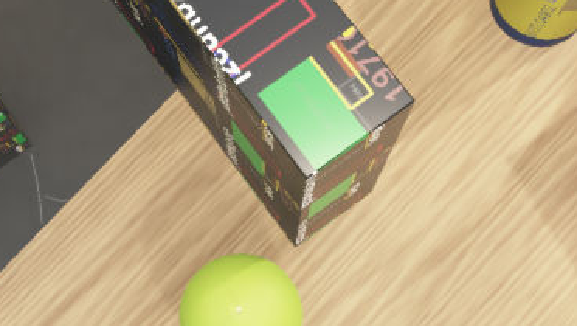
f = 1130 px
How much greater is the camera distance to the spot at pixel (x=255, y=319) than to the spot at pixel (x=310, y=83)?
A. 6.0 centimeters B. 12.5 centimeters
B
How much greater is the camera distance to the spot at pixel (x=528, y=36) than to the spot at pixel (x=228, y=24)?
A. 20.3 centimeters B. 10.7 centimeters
A
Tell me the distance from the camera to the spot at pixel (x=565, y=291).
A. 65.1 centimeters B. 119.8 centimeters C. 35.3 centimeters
A
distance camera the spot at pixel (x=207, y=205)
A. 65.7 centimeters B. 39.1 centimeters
A
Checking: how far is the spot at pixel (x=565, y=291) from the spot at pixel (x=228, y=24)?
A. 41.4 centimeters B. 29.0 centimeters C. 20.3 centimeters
B
